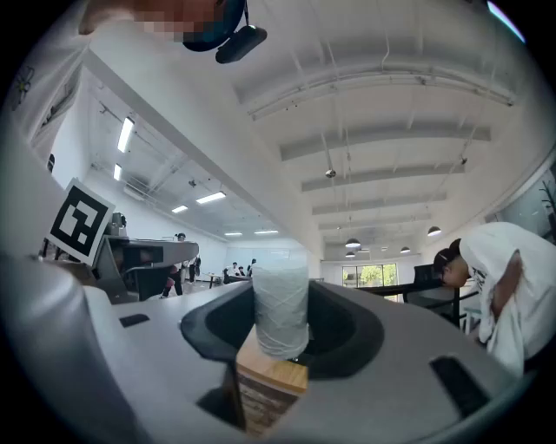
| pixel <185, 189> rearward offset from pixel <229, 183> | 2.71 m |
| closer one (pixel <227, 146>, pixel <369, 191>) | Pixel <227, 146> |
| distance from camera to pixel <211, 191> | 4.42 m |
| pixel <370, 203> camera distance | 4.26 m |
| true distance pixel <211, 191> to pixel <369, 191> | 5.48 m |
